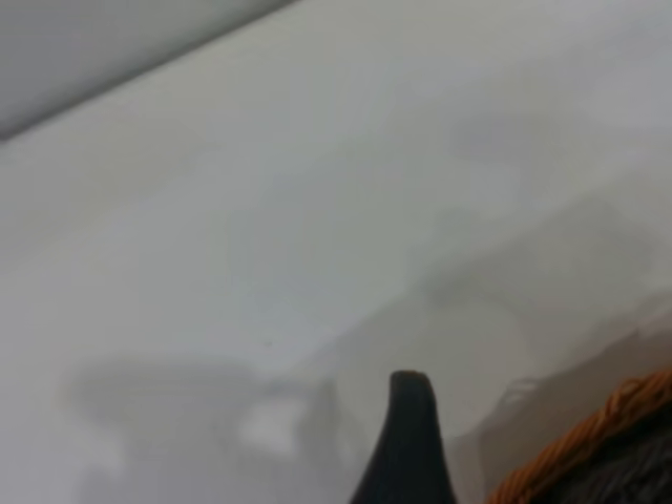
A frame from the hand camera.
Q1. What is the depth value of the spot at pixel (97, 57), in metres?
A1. 0.410 m.

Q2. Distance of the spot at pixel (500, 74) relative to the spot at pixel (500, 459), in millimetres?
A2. 271 mm.

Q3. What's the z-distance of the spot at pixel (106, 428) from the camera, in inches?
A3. 14.5 in.

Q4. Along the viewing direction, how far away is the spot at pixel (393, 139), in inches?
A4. 17.6 in.

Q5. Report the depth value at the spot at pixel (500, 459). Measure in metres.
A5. 0.399 m.

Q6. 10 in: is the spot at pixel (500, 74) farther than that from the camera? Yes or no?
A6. Yes.

